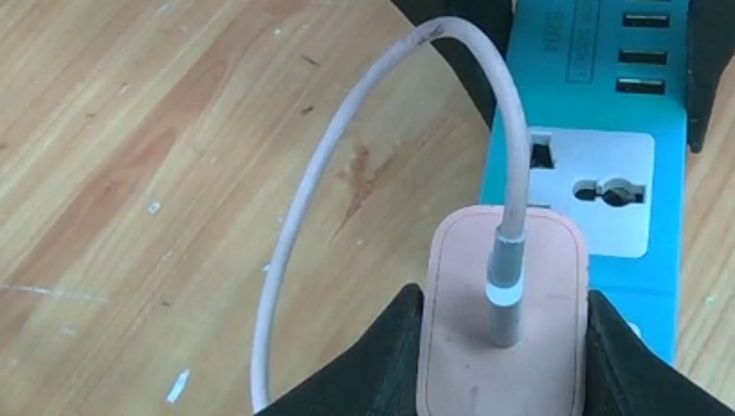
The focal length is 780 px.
Estimate depth: the surface at (489, 307). I need it in mm. Reply in plain English.
Looking through the camera, the surface at (489, 307) is about 128 mm away.
Kindly provide the distance between the surface at (179, 78) and the surface at (181, 233). I need it in mm. Reply in plain English.
The surface at (179, 78) and the surface at (181, 233) are 55 mm apart.
Is the surface at (667, 240) or is the surface at (87, 112) the farther one from the camera? Reply in plain English.
When the surface at (667, 240) and the surface at (87, 112) are compared by camera distance, the farther is the surface at (87, 112).
Measure the surface at (402, 316) to the surface at (87, 112), straight line. I need it in mm. Reply in plain English.
The Euclidean distance from the surface at (402, 316) to the surface at (87, 112) measures 165 mm.
Is the surface at (402, 316) or is the surface at (179, 78) the farther one from the camera? Reply in plain English.
When the surface at (402, 316) and the surface at (179, 78) are compared by camera distance, the farther is the surface at (179, 78).
what is distance of the surface at (269, 222) to the camera
I need it in mm. Reply in plain English.
In this image, the depth of the surface at (269, 222) is roughly 229 mm.
What's the camera depth reading for the surface at (181, 233)? I need it in mm. Reply in plain English.
The range from the camera to the surface at (181, 233) is 232 mm.
